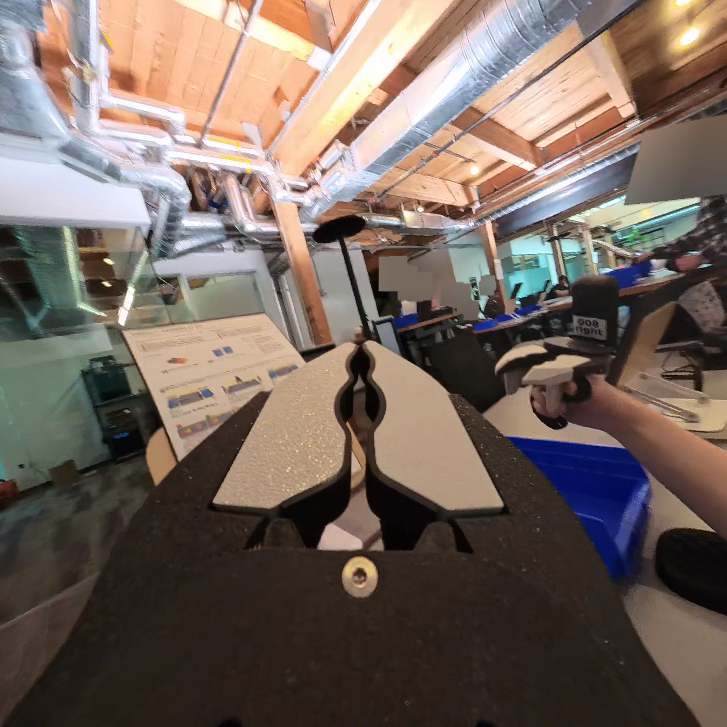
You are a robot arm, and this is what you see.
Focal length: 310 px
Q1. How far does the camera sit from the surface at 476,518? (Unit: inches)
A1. 2.5 in

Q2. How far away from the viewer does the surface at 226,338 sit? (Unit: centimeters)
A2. 62.4 cm

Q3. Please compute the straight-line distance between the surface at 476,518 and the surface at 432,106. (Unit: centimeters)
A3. 296.7 cm

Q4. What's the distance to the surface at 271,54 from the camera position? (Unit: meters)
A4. 2.414 m

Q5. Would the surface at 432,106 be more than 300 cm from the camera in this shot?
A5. No

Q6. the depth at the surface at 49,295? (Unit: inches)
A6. 170.0 in

